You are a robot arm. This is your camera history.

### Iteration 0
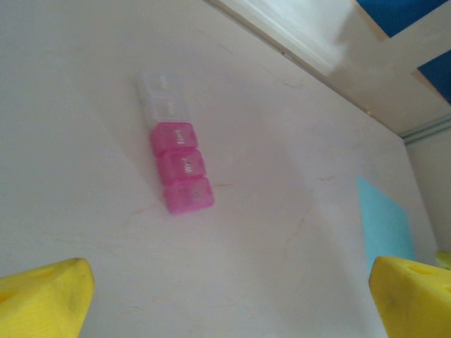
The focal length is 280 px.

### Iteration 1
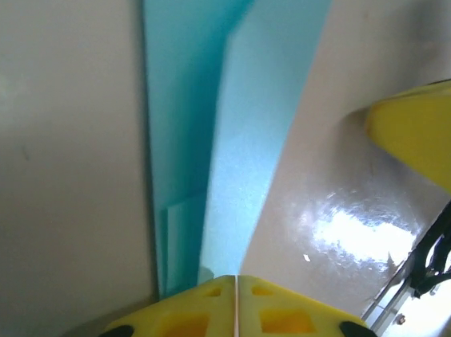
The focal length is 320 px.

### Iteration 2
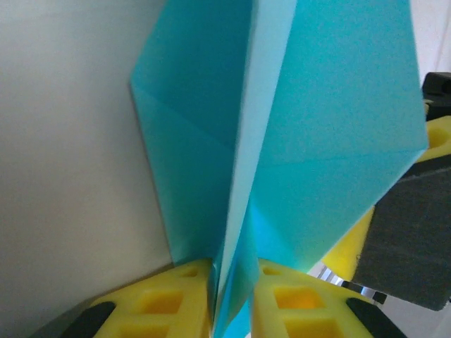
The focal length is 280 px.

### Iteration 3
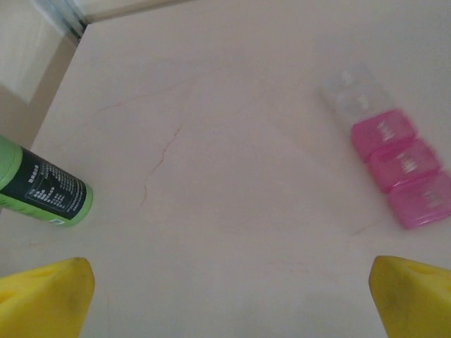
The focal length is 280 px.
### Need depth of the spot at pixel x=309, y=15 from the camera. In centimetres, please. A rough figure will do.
Approx. 31 cm

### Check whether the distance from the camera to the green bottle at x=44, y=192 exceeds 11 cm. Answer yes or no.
Yes

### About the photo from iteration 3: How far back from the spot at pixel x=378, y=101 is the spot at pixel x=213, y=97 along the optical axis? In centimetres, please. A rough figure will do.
Approx. 7 cm

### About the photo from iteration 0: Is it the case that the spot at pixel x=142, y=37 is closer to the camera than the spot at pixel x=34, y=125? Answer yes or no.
No

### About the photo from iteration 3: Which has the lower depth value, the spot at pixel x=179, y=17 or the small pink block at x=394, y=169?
The small pink block at x=394, y=169

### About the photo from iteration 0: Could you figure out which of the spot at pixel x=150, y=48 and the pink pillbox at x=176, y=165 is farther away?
The spot at pixel x=150, y=48

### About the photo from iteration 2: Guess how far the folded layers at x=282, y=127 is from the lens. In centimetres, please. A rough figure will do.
Approx. 7 cm

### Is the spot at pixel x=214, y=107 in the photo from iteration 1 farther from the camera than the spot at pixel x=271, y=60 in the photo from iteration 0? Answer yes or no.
No

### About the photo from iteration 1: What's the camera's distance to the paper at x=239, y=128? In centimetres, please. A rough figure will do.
Approx. 9 cm

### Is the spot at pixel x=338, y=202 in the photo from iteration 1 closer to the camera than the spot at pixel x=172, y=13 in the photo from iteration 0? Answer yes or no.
Yes

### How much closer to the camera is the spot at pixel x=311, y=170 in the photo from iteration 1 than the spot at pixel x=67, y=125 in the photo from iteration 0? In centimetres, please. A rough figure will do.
10 cm

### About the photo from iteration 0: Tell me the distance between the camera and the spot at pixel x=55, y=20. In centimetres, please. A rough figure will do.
Approx. 25 cm

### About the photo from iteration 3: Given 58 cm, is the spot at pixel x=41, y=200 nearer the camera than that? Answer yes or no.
Yes

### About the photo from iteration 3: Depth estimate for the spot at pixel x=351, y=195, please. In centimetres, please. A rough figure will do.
Approx. 21 cm

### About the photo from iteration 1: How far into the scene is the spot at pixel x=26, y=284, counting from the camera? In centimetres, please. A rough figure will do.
Approx. 7 cm

